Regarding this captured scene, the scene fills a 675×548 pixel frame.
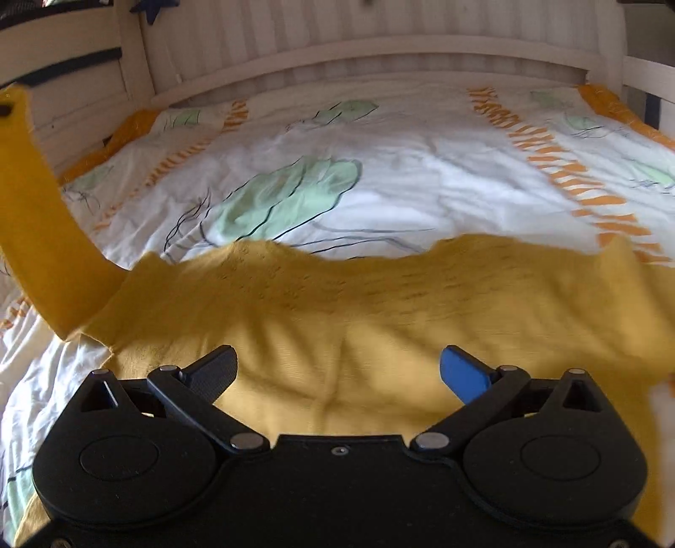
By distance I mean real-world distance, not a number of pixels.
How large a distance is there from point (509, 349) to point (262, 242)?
0.26 meters

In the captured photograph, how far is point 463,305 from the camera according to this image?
0.20m

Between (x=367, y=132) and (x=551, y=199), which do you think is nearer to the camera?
(x=551, y=199)

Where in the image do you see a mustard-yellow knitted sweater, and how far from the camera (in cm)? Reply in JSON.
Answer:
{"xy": [379, 320], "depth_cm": 20.6}

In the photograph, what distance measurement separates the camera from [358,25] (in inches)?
33.13

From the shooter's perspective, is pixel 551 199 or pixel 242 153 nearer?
pixel 551 199

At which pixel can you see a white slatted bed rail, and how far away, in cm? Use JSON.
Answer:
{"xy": [379, 46], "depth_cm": 85.2}

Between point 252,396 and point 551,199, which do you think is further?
point 551,199

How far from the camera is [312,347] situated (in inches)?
7.89

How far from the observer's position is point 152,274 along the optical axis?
302mm

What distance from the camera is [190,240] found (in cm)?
38.3

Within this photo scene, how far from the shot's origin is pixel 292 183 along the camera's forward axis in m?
0.47

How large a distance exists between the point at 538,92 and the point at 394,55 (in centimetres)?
50.6

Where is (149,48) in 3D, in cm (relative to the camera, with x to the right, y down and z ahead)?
(-85.5, -101.6, 92.5)

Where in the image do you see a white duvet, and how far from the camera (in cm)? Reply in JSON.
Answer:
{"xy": [401, 168], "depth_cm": 41.6}

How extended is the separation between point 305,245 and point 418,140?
34.8cm

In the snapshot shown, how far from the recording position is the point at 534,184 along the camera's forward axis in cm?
33.7

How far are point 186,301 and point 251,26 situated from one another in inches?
45.82

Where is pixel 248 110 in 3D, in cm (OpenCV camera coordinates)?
(-33.5, -59.3, 98.1)

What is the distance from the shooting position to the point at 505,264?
0.22 m
